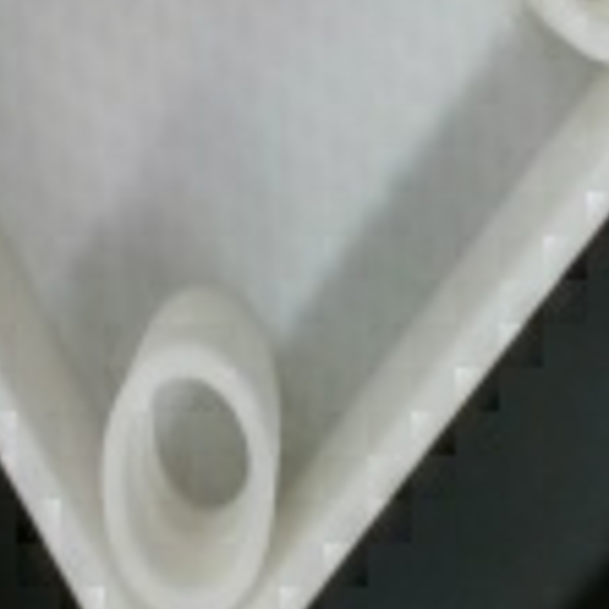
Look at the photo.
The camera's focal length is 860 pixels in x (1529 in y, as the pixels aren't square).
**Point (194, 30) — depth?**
Seen from the camera, point (194, 30) lies at a depth of 18.1cm.

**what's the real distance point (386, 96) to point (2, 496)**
The distance from point (386, 96) to point (2, 496) is 9.9cm.

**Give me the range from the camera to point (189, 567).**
The depth of point (189, 567) is 17.6cm.

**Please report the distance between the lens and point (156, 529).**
Point (156, 529) appears at a camera distance of 18.0cm.

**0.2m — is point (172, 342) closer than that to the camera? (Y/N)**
Y

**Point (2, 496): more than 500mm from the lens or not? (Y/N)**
N

